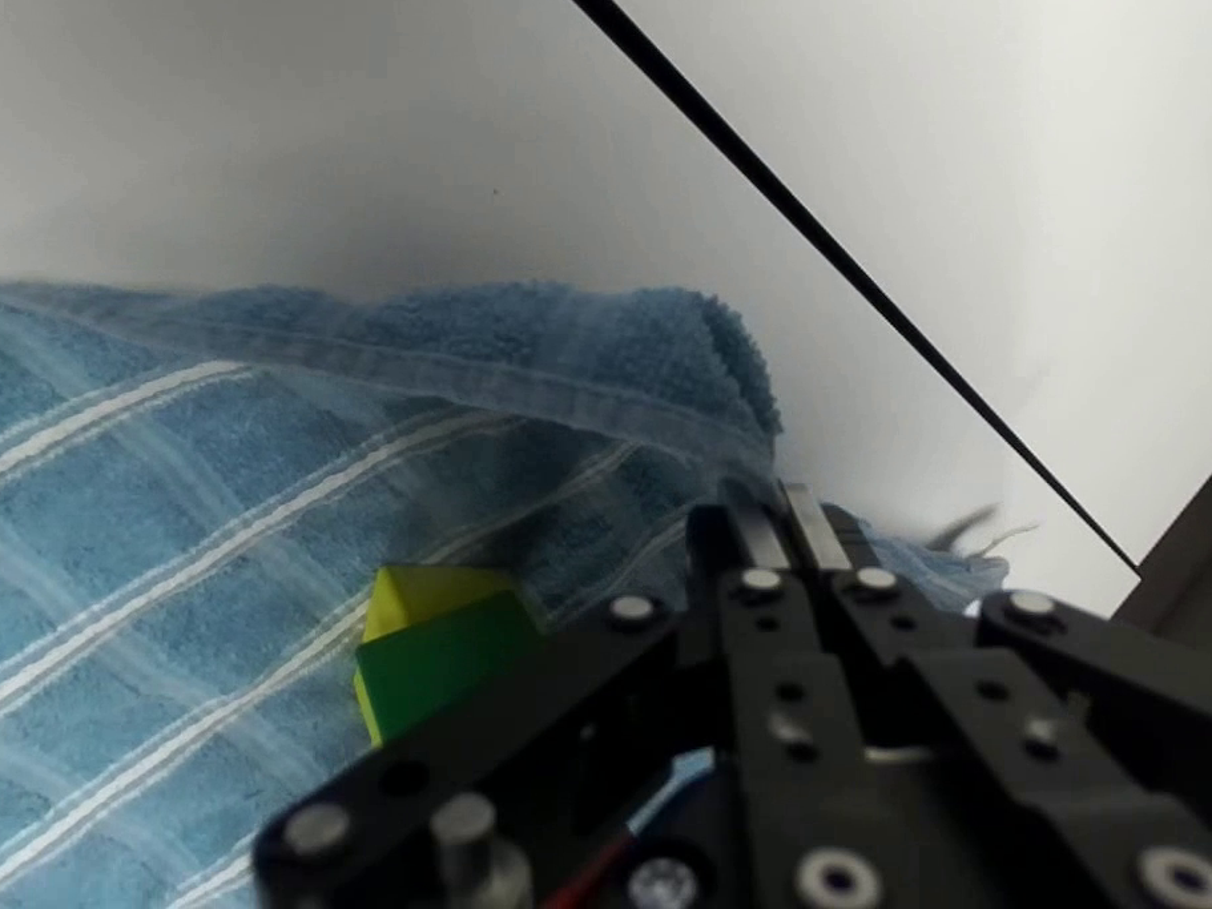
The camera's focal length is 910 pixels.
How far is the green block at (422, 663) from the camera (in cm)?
29.2
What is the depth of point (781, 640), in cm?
10.9
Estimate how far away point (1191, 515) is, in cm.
138.9
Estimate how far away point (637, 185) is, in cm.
29.9
